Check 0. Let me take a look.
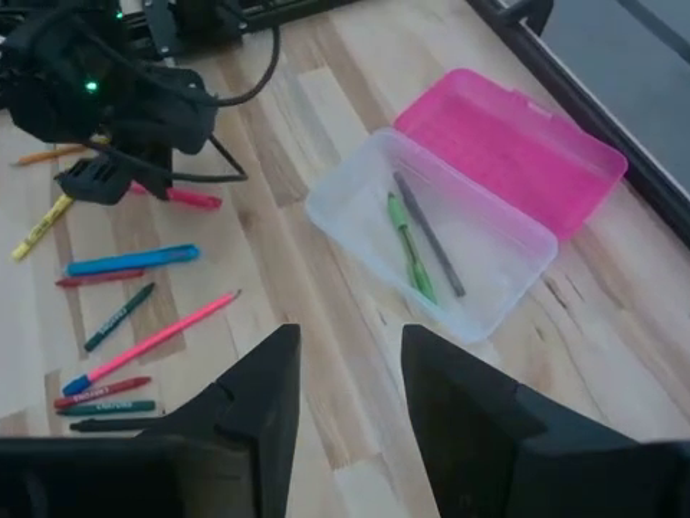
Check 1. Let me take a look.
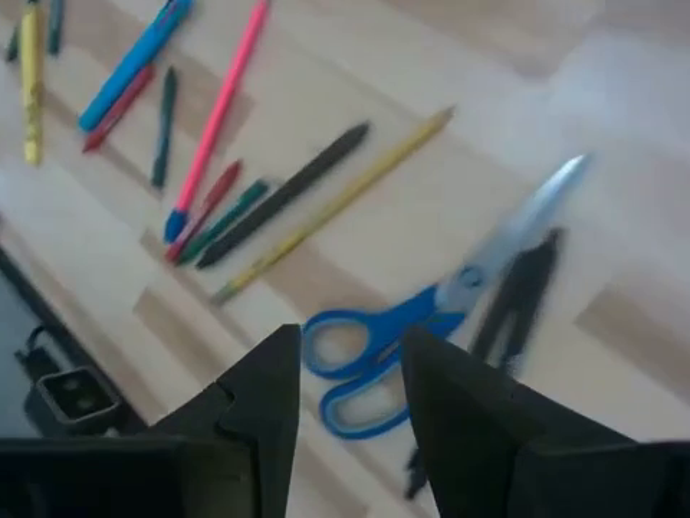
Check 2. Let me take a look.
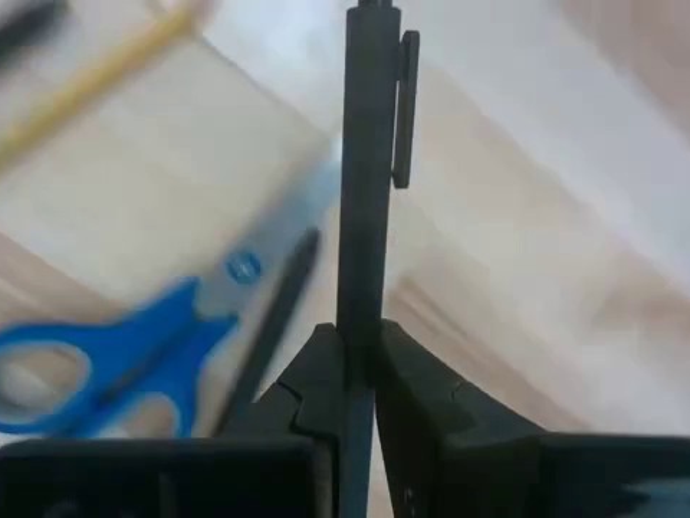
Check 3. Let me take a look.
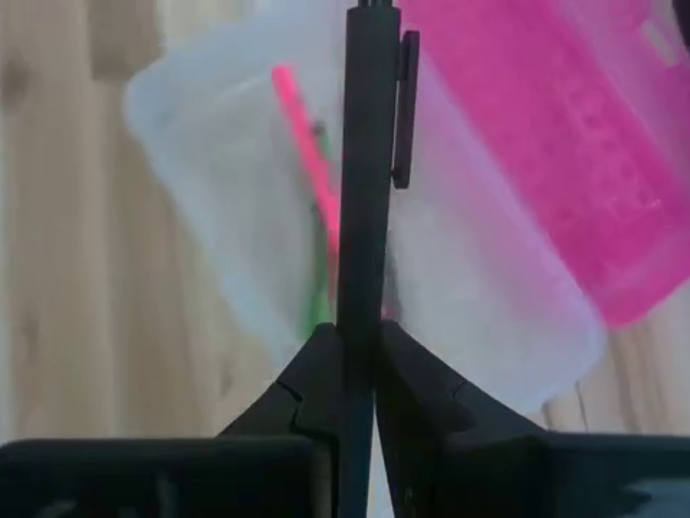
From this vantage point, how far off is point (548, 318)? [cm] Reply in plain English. The camera is 23.5 centimetres from point (548, 318).
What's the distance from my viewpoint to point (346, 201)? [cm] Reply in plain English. It's about 9.6 centimetres away.
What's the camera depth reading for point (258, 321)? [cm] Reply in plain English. I'd estimate 22.3 centimetres.
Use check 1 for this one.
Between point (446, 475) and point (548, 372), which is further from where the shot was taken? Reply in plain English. Point (548, 372).
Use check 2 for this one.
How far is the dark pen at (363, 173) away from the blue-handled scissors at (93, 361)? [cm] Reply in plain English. ~12.5 centimetres
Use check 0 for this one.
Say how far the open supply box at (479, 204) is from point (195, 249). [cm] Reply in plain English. It's about 28.9 centimetres.
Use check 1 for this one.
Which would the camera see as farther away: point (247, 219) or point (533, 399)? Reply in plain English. Point (247, 219).
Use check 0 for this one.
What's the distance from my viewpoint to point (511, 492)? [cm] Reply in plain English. About 6.2 centimetres.
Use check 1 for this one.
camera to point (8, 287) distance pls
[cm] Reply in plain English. Close to 39.0 centimetres.
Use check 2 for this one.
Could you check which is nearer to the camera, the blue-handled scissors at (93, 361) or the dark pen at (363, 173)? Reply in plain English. The dark pen is in front.
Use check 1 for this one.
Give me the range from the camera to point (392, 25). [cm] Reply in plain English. That's 27.5 centimetres.
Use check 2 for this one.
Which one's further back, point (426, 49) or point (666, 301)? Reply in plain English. Point (666, 301) is the farther one.
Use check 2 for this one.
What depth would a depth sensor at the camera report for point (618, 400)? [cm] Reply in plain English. Maybe 21.1 centimetres.
